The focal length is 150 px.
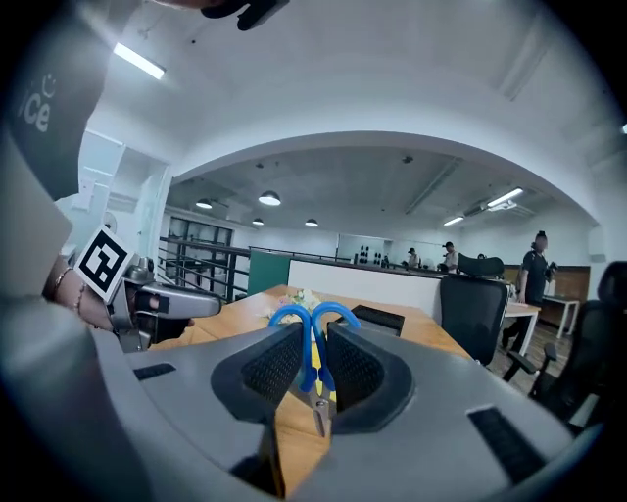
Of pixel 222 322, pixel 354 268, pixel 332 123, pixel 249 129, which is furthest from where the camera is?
pixel 249 129

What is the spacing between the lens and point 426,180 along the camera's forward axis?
3074mm

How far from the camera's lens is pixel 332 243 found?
485.4 centimetres

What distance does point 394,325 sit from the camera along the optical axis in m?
0.443

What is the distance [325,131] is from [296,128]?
0.324m

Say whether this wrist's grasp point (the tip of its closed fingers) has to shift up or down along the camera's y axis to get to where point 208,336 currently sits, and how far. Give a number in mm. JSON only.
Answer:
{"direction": "down", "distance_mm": 206}

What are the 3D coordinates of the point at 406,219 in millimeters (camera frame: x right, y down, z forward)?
(3008, -1046, 4377)

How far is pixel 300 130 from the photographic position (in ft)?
4.003

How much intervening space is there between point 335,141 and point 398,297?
1.455 metres

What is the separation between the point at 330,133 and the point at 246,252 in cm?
137.1

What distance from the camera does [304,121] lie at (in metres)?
1.211

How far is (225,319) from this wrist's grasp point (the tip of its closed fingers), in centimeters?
53.7

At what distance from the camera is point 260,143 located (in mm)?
1361

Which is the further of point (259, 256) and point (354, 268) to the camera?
point (259, 256)

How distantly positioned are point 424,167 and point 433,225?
7.676ft

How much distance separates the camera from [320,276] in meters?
1.029

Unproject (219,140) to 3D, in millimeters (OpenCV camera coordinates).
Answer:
(-1312, -1530, 1568)

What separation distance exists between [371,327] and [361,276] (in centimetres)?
53.2

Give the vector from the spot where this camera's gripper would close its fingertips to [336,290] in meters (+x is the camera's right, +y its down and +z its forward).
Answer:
(0.159, 0.222, 0.892)

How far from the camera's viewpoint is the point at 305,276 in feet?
3.476

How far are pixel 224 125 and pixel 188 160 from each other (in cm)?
92.3

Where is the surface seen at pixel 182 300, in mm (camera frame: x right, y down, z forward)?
(-147, 55, 129)

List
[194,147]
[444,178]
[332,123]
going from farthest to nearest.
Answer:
[444,178]
[194,147]
[332,123]

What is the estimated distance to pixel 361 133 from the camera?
1081mm

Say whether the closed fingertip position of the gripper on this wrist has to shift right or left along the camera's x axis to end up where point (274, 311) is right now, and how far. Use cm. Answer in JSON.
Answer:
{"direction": "left", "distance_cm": 15.0}

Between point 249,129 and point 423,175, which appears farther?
point 423,175

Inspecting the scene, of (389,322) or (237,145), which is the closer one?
(389,322)
